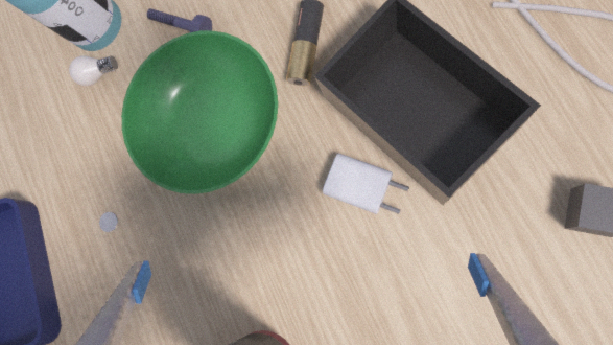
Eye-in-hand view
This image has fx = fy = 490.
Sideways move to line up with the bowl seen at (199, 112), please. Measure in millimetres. 90 mm left
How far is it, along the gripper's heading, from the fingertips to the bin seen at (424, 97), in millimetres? 249 mm
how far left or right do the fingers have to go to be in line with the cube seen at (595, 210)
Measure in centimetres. 19.9 cm right
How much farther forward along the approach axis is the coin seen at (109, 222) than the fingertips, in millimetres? 232 mm
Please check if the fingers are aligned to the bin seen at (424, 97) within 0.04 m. nope
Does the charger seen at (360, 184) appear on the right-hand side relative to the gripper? yep
